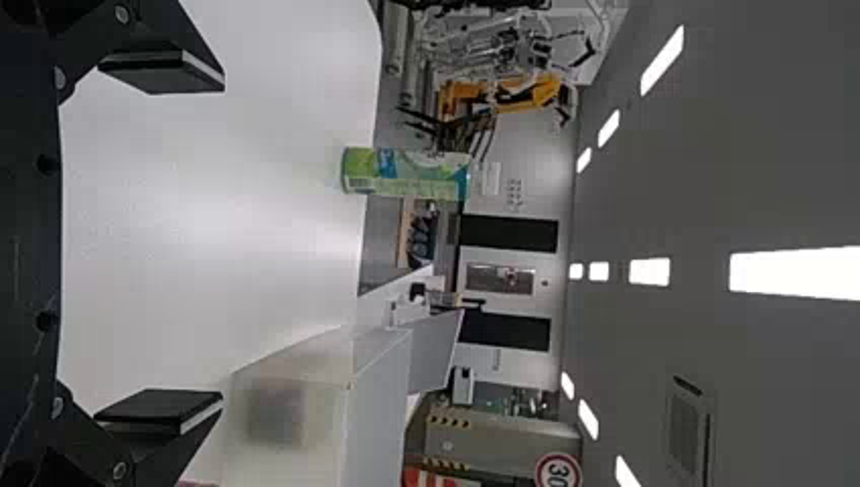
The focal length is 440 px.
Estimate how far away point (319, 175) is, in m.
0.461
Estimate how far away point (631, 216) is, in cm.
589.2
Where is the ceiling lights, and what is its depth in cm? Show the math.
Position in the image: (794, 272)
Opposite edges: (794, 250), (794, 295)
Size in pixels = 295 - 250 = 45 px
Real size ≈ 25.7 cm
Depth = focal length · real size / size in pixels = 440 · 25.7 / 45 = 251.3 cm
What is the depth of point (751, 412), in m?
2.822
